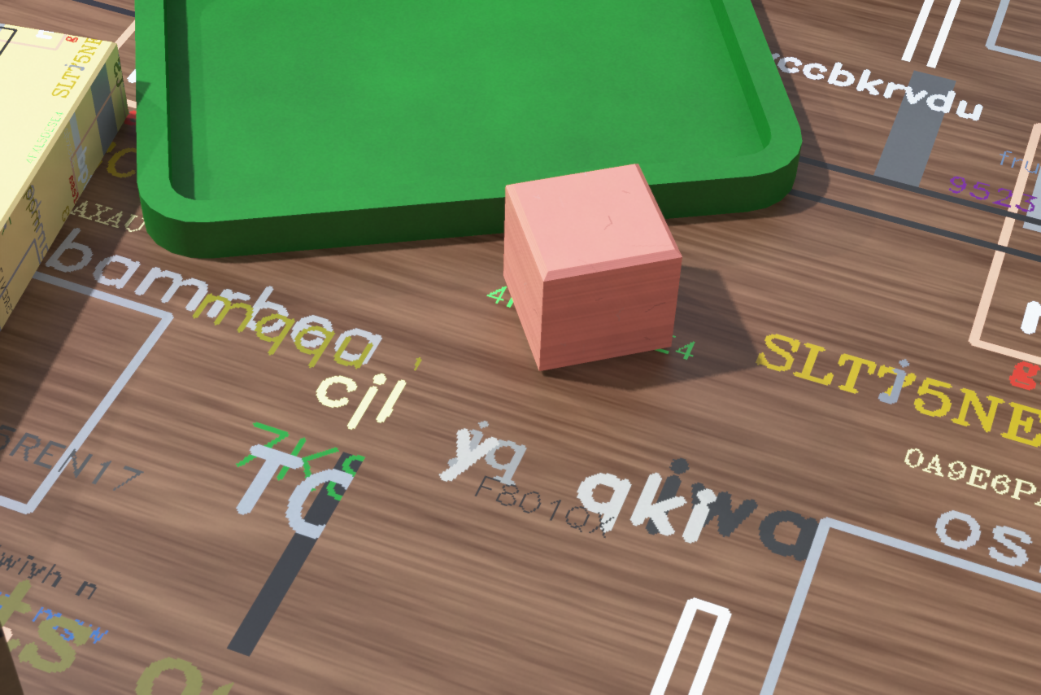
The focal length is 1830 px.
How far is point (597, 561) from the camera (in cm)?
35.4
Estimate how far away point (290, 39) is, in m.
0.457
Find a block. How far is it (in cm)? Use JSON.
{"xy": [590, 266], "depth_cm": 36.8}
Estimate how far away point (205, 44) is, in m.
0.455
